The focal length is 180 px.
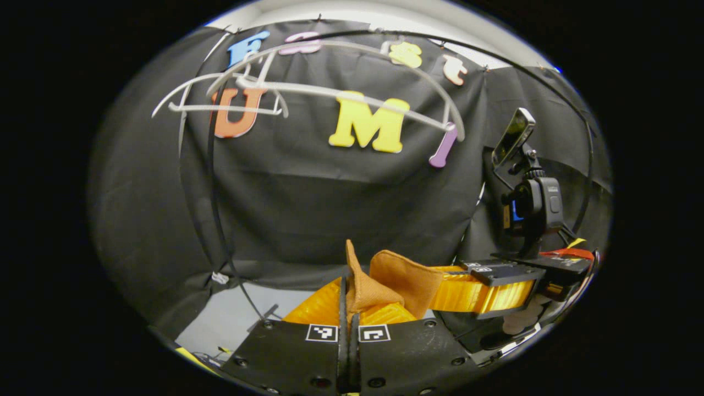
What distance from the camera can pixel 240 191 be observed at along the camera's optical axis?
0.688 metres

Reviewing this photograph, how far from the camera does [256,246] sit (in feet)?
2.698

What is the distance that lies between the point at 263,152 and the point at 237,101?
12.44 inches

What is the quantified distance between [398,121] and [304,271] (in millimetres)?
1031

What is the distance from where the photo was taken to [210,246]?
0.719 metres

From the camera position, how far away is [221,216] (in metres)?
0.710

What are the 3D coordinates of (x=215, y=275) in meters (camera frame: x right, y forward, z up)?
(-0.833, 0.747, -0.521)

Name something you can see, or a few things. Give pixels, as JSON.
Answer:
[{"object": "brown garment", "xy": [404, 278]}]

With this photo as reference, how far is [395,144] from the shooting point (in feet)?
2.373

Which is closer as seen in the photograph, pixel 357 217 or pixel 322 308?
pixel 322 308

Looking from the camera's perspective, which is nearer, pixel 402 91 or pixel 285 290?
pixel 402 91

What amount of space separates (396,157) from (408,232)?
48.9 centimetres

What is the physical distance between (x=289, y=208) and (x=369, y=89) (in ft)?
2.283

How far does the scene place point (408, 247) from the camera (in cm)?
98.7

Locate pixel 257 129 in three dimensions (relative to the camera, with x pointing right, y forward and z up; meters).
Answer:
(-0.391, 0.603, 0.340)

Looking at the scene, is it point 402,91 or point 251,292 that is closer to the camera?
point 402,91

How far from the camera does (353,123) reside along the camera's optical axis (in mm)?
662

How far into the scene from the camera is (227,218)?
722 mm
